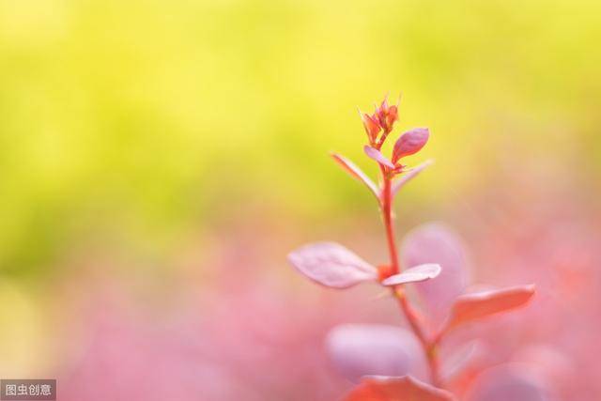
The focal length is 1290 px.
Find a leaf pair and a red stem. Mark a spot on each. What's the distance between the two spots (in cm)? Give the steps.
Leaf pair: at (348, 267), depth ≈ 27.1 cm
Red stem: at (399, 290), depth ≈ 27.8 cm
Offset in the image plane ≈ 1.2 cm
Depth offset = 27.8 − 27.1 = 0.7 cm
Distance = √(offset in the image plane² + depth offset²) = √(1.2² + 0.7²) = 1.4 cm
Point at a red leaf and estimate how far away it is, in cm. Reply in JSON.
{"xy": [487, 303], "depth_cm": 27.2}
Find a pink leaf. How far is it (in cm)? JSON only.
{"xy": [443, 256], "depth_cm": 31.1}
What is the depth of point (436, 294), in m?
0.31
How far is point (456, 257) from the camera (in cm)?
31.2
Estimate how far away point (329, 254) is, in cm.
27.3
